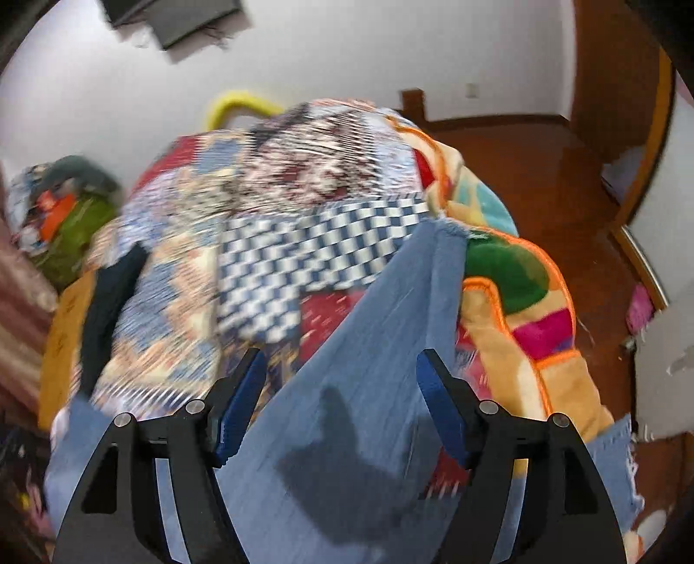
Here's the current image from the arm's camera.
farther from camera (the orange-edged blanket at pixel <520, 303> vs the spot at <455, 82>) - The spot at <455, 82>
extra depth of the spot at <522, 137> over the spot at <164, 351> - 89.8 cm
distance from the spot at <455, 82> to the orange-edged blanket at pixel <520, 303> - 148.7 cm
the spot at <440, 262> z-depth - 21.4 cm
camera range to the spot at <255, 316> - 27.2 cm
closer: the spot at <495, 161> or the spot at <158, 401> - The spot at <158, 401>
